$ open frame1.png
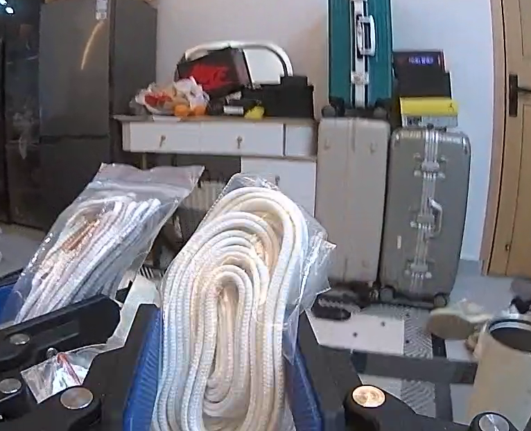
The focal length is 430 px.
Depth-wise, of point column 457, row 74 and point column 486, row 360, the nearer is point column 486, row 360.
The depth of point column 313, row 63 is two hundred thirteen centimetres.
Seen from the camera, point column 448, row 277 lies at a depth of one hundred sixty-eight centimetres.
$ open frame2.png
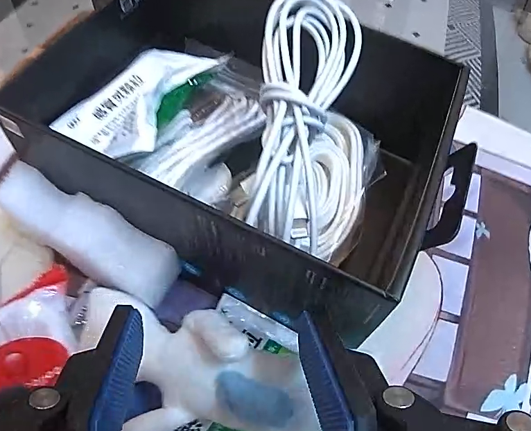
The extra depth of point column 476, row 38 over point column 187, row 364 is seventeen centimetres.
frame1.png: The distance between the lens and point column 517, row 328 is thirty-six centimetres.
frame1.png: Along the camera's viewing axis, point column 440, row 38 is one hundred ninety centimetres out.
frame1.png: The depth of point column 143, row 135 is one hundred ninety-eight centimetres.
